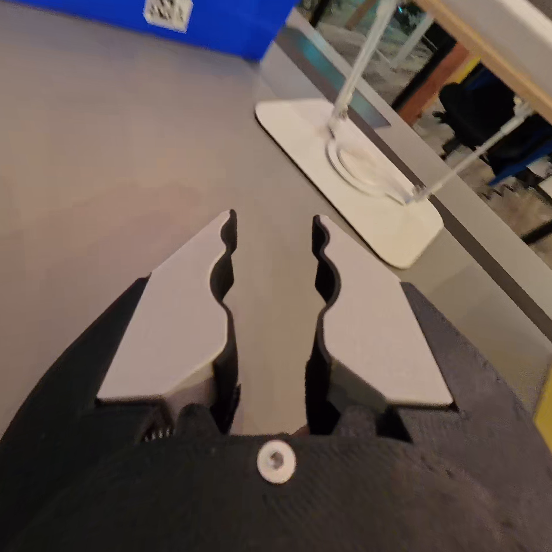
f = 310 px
What's the camera's distance to the spot at (518, 183)?
The image puts the spot at (518, 183) at a depth of 339.9 cm.

Judging by depth only, is the spot at (498, 297) nearer to the viewer than the spot at (187, 248)?
no

Which one is closer to the lens, the spot at (482, 249) or the spot at (339, 101), in this image?
In this photo, of the spot at (482, 249) and the spot at (339, 101), the one closer to the camera is the spot at (339, 101).

need distance the spot at (295, 97) to the spot at (187, 248)
Taking depth into account, the spot at (295, 97) and the spot at (187, 248) are 35.3 cm apart.

Range to the spot at (295, 97)?
The depth of the spot at (295, 97) is 37.7 cm.

Tell me the distance between the camera and the spot at (229, 55).
Seen from the camera, the spot at (229, 55) lies at a depth of 35.0 cm.

Work out how far the spot at (482, 249) is from the spot at (339, 101).
The distance separating the spot at (482, 249) and the spot at (339, 101) is roughly 26.3 cm.

I'm wondering how far the spot at (518, 183) is from the spot at (498, 297).
Measured point to point, the spot at (498, 297) and the spot at (518, 183) are 404.5 cm apart.

